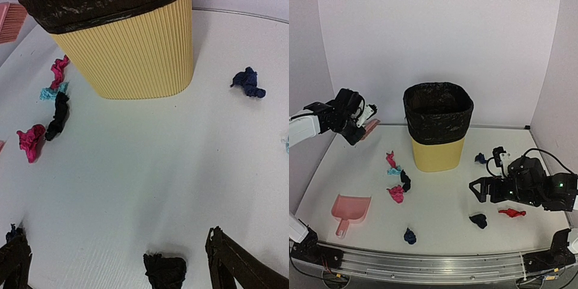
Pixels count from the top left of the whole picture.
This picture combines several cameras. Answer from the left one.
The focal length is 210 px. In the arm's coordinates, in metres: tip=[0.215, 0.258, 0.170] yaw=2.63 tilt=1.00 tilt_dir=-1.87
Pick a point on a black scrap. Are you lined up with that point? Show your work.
Black scrap: at (164, 271)
Where the gripper would land, going straight down: (161, 247)
Error right in the picture ~ 0.005 m
Error up in the picture ~ -0.031 m
Picture right, in the arm's axes = (cos(yaw), sin(yaw)) = (cos(2.63), sin(2.63)) = (-0.872, 0.490)
Picture up, in the arm's axes = (-sin(yaw), cos(yaw)) = (-0.490, -0.872)
Move = error right * picture right + error up * picture up = 0.005 * (-0.872, 0.490) + (-0.031) * (-0.490, -0.872) = (0.011, 0.029) m
Goal = tip + move = (0.215, 0.258) + (0.011, 0.029) = (0.226, 0.287) m
Length of the move = sqrt(0.011**2 + 0.029**2) = 0.031 m
Lined up (within 0.02 m)? 0.031 >= 0.02, so no
